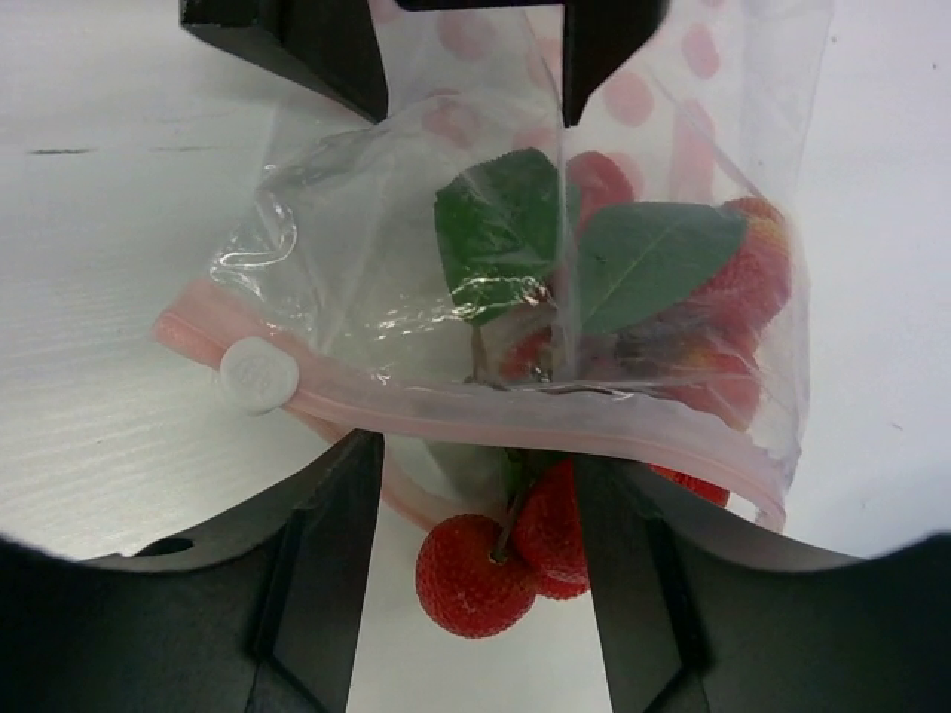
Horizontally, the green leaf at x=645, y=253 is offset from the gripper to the right.
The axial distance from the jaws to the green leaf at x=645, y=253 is 2.0 inches.
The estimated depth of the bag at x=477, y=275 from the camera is 6.0 inches.
